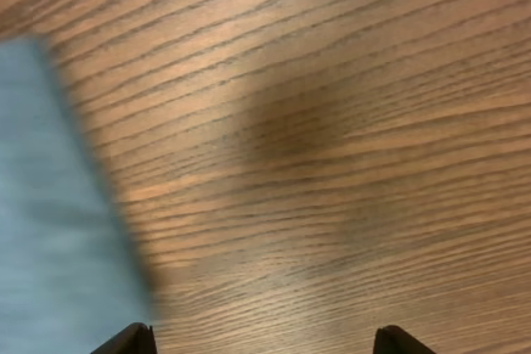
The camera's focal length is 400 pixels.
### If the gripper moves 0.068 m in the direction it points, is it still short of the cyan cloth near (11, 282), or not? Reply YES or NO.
YES

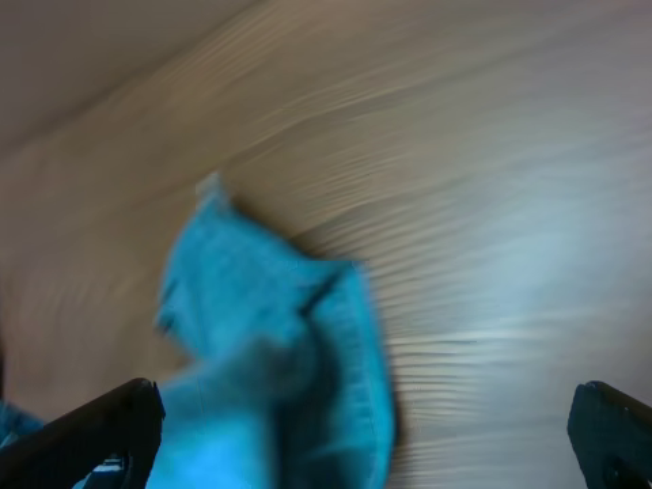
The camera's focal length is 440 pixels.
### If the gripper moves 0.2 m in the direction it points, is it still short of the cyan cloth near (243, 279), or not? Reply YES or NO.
YES

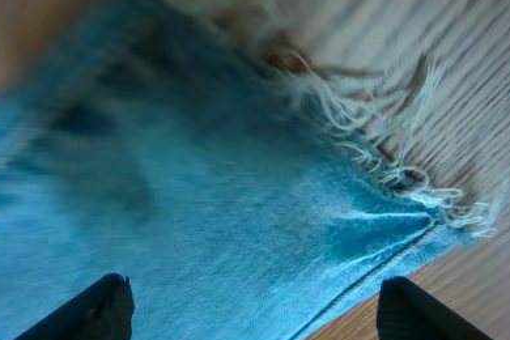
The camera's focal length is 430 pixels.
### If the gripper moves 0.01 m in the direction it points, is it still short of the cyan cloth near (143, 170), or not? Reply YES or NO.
YES

